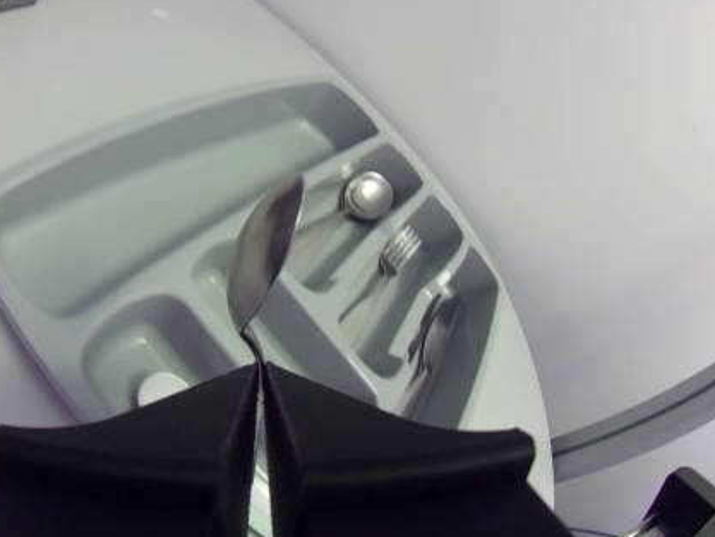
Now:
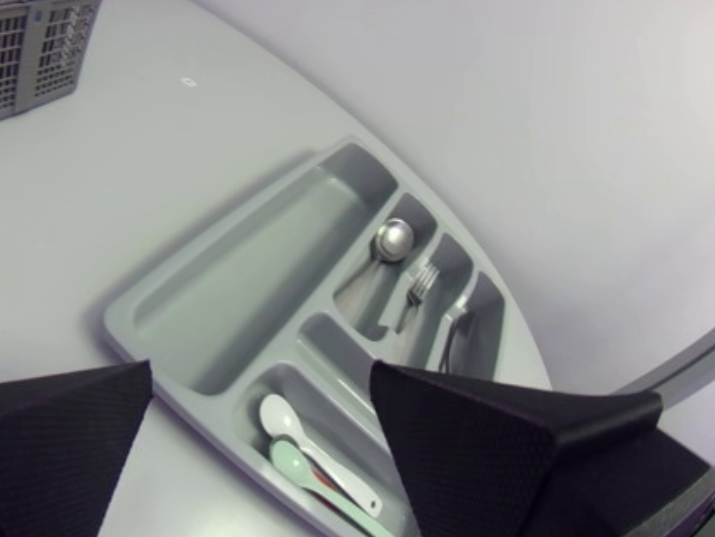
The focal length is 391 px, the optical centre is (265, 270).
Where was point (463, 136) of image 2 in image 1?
[465, 109]
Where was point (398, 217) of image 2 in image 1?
[376, 170]
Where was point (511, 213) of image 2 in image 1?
[512, 201]
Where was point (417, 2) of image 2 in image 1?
out of view
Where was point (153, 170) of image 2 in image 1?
[89, 80]
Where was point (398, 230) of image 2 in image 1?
[375, 185]
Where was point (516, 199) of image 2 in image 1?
[519, 186]
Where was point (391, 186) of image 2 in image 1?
[369, 131]
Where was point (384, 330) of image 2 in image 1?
[332, 284]
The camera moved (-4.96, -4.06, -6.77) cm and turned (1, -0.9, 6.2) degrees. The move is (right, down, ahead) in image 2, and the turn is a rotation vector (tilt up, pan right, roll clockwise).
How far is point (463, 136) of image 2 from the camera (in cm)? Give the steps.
In image 1: (465, 109)
Lens distortion: too large to triangulate
Estimated depth: about 55.9 cm
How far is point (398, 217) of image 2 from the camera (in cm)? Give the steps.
In image 1: (376, 170)
Lens distortion: small
With the camera's turn undone = (376, 170) rotated by (-1, 0.9, -6.2) degrees = (371, 165)
Disparity in y = 165 - 217 = -52 px
Pixels from centre = 165 - 270 = -105 px
Depth = (focal length * move down - pixels from centre * move ahead) / disparity = (391 * (-4.06) - (-105) * (-6.77)) / (-52) = (-1587.46 - 710.85) / (-52) = -2298.31 / (-52) = 44.2 cm
